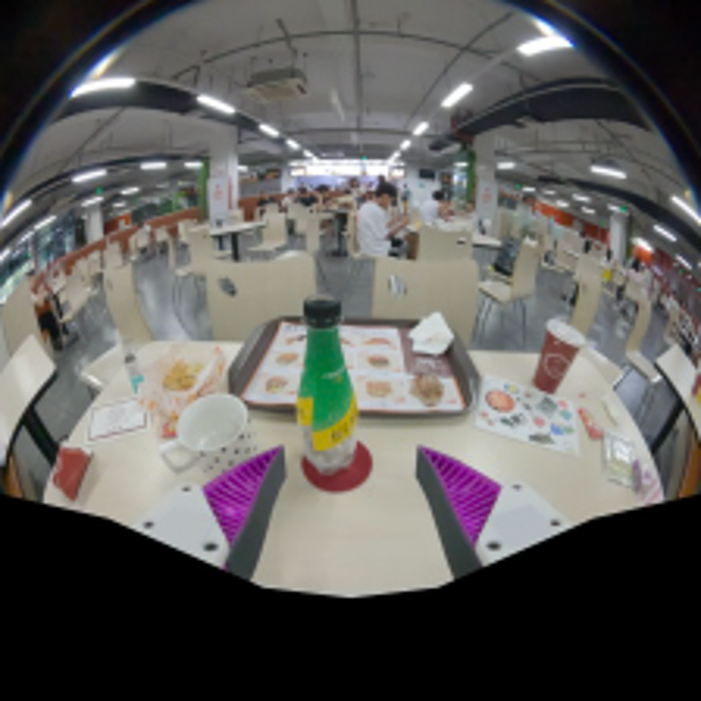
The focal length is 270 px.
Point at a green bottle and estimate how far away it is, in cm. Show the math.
Pixel: (330, 402)
Opposite edges: (301, 383), (352, 383)
Apparent size = 352 - 301 = 51 px
Real size ≈ 4.4 cm
Depth = focal length · real size / apparent size = 270 · 4.4 / 51 = 23.3 cm
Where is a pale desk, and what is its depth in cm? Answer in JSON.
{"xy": [345, 539], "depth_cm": 23.7}
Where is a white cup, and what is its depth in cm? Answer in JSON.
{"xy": [220, 424], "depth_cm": 31.6}
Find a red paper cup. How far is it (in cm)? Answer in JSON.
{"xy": [558, 355], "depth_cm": 38.7}
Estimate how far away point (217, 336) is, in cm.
80.2
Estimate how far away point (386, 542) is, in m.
0.233
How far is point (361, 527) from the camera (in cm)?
25.0
